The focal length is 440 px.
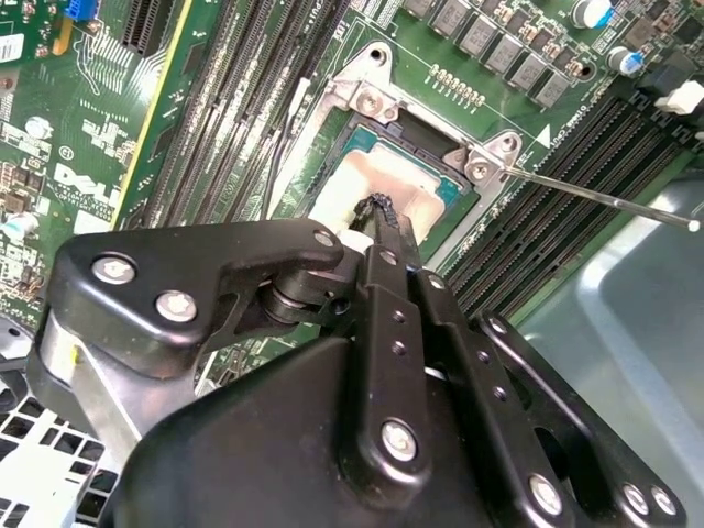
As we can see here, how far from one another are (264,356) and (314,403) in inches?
6.06

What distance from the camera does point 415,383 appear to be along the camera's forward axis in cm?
7.8

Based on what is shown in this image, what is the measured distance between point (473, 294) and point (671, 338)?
73 millimetres

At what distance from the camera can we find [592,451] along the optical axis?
0.093 m

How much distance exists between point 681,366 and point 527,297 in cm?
6.5

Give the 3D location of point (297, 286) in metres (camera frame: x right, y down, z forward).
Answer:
(-0.013, 0.007, 0.111)

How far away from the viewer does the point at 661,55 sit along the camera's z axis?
0.462ft

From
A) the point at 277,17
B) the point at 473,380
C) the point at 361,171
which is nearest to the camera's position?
the point at 473,380

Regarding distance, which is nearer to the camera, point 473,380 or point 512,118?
point 473,380

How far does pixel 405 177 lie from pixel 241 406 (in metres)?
0.111

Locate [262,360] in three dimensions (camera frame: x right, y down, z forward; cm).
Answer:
(-4.5, 5.1, 22.2)

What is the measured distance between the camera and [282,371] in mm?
76

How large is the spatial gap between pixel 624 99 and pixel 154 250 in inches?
5.96

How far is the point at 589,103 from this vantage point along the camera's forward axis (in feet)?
0.493

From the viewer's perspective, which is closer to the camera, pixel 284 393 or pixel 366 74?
pixel 284 393

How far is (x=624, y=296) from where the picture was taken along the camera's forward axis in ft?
0.551

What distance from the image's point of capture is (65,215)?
0.584ft

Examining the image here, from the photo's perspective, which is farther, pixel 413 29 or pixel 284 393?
pixel 413 29

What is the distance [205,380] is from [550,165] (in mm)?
190

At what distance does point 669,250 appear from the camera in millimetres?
161

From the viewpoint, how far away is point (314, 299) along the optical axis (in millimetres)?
115

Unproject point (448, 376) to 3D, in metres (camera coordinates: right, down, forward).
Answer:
(0.022, 0.026, 0.097)

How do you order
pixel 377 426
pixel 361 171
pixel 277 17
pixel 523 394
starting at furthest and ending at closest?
pixel 361 171 > pixel 277 17 > pixel 523 394 > pixel 377 426
